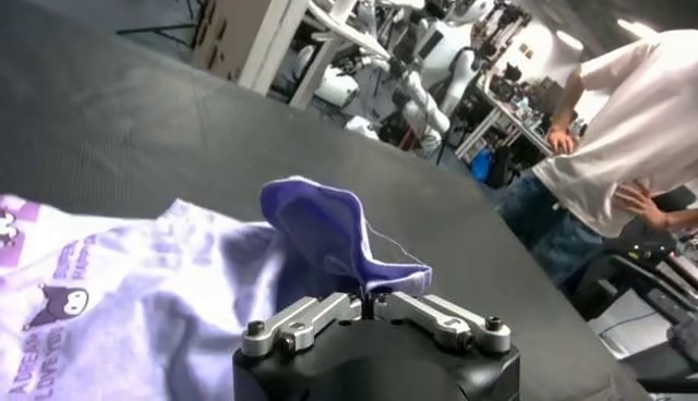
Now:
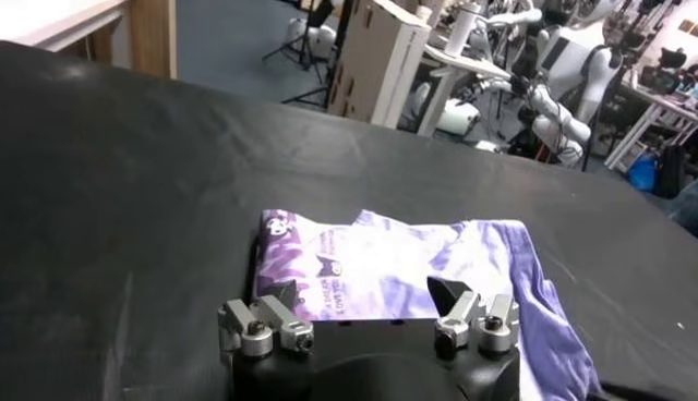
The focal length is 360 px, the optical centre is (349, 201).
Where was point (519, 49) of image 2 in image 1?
[402, 33]
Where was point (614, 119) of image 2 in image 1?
[467, 115]
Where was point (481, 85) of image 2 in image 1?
[363, 60]
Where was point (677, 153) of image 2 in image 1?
[505, 152]
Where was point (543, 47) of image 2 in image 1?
[422, 36]
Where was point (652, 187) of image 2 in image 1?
[485, 178]
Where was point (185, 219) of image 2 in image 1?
out of view
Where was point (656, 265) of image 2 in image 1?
[482, 261]
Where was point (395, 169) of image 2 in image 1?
[243, 141]
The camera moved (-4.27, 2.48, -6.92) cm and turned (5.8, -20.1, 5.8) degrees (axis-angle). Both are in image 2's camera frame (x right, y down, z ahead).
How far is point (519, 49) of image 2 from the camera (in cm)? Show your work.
In image 1: (402, 33)
Lens distortion: small
With the camera's turn undone = (402, 33) rotated by (-5.8, 20.1, -5.8) degrees = (520, 48)
Parallax in x = 520 - 519 = 1 px, too small to triangulate
Depth ≈ 471.9 cm
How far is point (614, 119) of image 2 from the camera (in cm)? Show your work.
In image 1: (467, 115)
Lens distortion: small
With the camera's turn undone = (467, 115) rotated by (-5.8, 20.1, -5.8) degrees = (617, 119)
Parallax in x = 617 - 614 = 3 px, too small to triangulate
Depth ≈ 384.7 cm
